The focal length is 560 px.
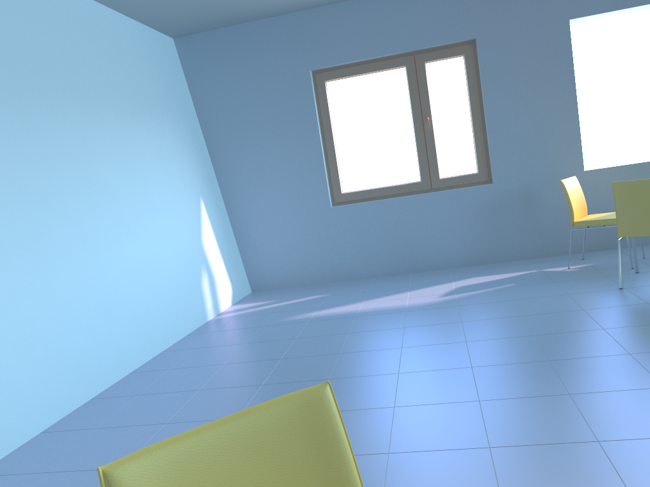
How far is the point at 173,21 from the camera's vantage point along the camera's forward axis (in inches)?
189

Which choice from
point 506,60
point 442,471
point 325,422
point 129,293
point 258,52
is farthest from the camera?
point 258,52

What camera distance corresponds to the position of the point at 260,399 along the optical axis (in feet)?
8.93

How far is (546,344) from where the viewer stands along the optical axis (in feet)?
9.39

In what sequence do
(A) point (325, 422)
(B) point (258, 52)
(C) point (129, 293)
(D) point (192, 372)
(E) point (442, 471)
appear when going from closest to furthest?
(A) point (325, 422) → (E) point (442, 471) → (D) point (192, 372) → (C) point (129, 293) → (B) point (258, 52)

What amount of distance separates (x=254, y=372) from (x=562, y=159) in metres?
3.32

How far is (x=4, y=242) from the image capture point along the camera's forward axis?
2.66 m

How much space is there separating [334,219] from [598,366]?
3.11m

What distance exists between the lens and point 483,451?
1.93 m

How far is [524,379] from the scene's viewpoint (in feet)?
8.11

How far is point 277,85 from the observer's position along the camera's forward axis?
519 cm

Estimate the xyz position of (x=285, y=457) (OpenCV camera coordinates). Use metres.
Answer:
(-0.06, 0.31, 0.81)

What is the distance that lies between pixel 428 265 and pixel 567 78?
1981 mm

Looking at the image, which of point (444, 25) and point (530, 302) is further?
point (444, 25)

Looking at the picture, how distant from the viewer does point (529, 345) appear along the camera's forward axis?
2.88 m

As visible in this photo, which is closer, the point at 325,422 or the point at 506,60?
the point at 325,422

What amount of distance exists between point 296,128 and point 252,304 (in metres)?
1.66

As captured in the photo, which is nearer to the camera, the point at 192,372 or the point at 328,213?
the point at 192,372

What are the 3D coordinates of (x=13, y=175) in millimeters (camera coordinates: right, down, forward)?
(-1545, -338, 2788)

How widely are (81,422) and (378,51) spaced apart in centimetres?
380

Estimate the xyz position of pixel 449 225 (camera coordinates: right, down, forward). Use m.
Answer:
(1.13, -0.16, 5.10)

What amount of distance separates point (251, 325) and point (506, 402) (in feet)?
7.58

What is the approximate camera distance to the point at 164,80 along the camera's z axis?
16.0ft
